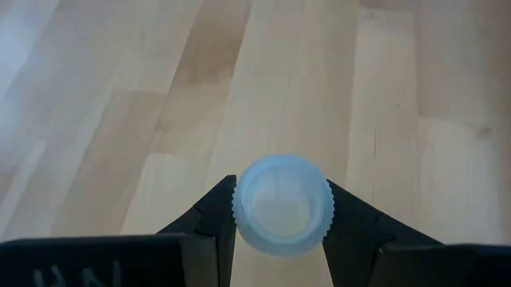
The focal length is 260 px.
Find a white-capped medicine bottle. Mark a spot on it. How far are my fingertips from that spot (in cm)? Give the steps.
Where the fingertips would meet: pixel (281, 191), depth ≈ 11.0 cm
White-capped medicine bottle: pixel (284, 205), depth ≈ 7.9 cm
Forward = object depth − fingertip depth = 7.9 − 11.0 = -3.1 cm
Right of the fingertips ≈ -0.2 cm
Down from the fingertips ≈ -0.1 cm
Distance = √(forward² + right² + down²) = √((-3.1)² + (-0.2)² + (-0.1)²) = 3.1 cm
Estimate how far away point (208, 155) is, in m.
0.186
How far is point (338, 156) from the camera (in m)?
0.178
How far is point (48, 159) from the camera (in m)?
0.194
